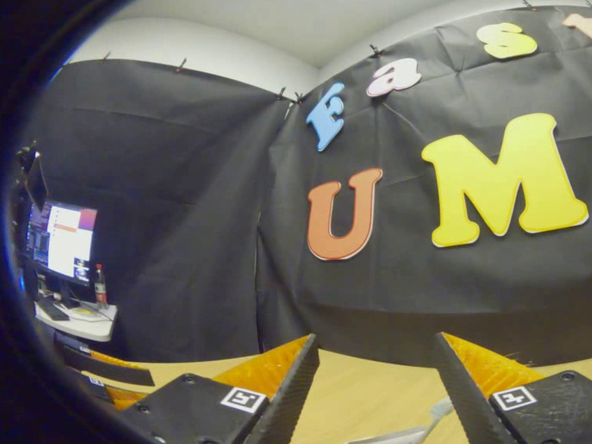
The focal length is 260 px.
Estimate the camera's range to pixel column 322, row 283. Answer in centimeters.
Its depth is about 78.7 cm.
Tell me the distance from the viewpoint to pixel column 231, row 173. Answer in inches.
Pixel column 231, row 173 sits about 48.3 in away.
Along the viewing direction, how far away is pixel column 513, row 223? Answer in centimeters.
Depth: 35.2 cm.
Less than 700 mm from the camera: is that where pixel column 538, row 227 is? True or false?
True
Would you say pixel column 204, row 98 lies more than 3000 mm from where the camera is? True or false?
False
